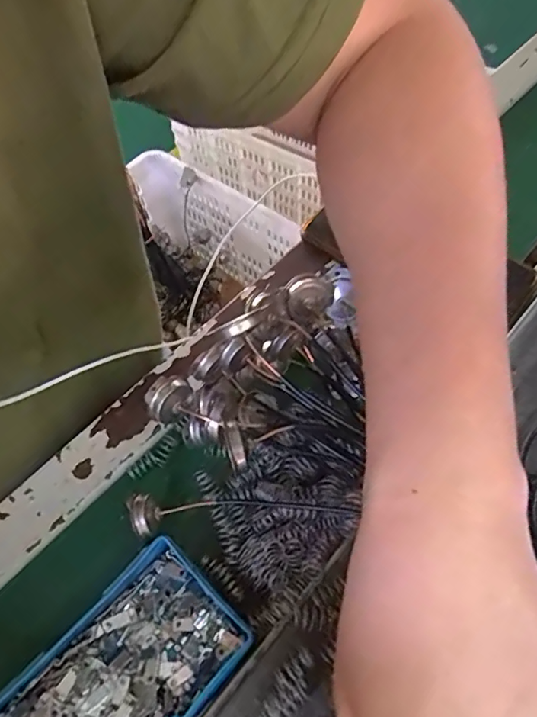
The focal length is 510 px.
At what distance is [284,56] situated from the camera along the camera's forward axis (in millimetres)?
204

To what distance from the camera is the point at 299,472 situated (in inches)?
11.81

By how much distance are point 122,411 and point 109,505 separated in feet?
0.193

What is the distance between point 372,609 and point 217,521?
0.145 m

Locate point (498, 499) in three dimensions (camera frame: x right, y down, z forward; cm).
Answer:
(7.3, 4.5, 16.4)

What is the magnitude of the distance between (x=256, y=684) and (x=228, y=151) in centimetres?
102.4

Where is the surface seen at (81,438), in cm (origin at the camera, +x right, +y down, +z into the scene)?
(-11.7, 4.9, 32.5)

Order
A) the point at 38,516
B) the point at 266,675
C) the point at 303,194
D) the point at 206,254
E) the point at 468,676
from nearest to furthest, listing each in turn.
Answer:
the point at 468,676
the point at 266,675
the point at 38,516
the point at 303,194
the point at 206,254

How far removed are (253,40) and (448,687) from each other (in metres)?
0.232

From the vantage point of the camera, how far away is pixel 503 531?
0.536 feet

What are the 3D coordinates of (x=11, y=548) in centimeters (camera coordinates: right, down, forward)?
(-14.4, 10.6, 29.6)

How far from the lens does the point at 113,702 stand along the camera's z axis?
0.255 meters

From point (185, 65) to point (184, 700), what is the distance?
0.289m

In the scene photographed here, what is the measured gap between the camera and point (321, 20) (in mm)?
197

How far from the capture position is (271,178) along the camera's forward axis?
3.426 feet

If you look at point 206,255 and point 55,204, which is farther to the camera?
point 206,255

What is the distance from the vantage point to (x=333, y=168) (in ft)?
0.792

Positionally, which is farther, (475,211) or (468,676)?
(475,211)

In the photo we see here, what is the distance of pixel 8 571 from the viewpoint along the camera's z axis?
0.291 meters

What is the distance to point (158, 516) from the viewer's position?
0.287m

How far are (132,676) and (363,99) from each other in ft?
0.967

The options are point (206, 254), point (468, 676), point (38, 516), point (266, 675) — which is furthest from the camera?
point (206, 254)

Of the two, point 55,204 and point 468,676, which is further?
point 55,204
